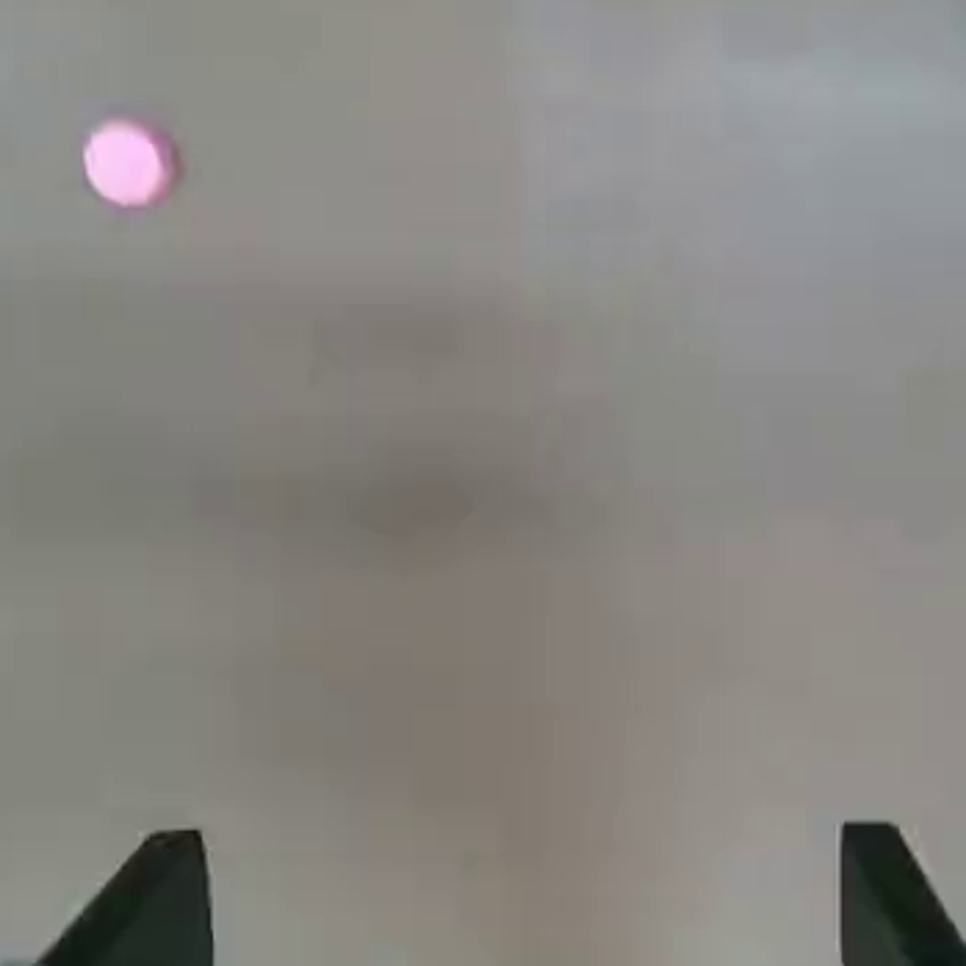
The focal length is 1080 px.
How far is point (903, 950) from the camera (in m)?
0.108
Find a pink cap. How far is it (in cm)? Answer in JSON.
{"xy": [131, 156], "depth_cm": 54.3}
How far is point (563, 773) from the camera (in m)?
0.635
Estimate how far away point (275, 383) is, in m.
0.582
